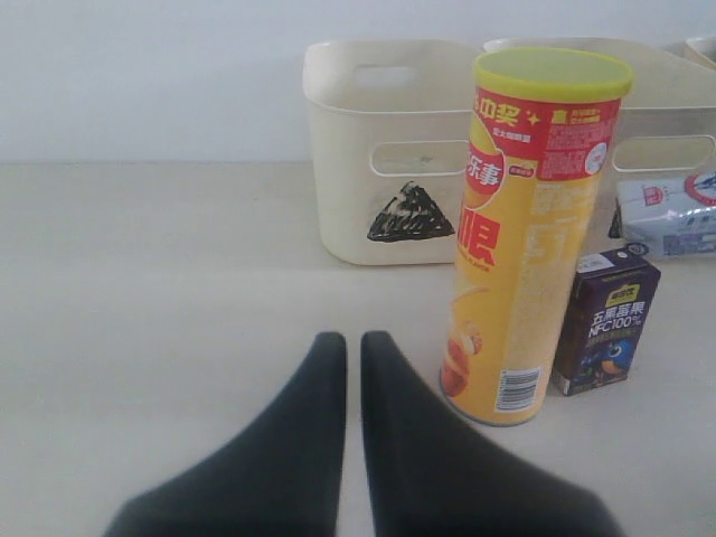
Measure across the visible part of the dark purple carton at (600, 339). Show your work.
Actual span ≈ 9.4 cm
Endpoints: (587, 390), (624, 250)
Span in the image = √((624 − 587)² + (390 − 250)²) = 145 px
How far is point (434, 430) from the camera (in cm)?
7.6
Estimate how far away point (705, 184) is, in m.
0.443
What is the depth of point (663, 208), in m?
0.444
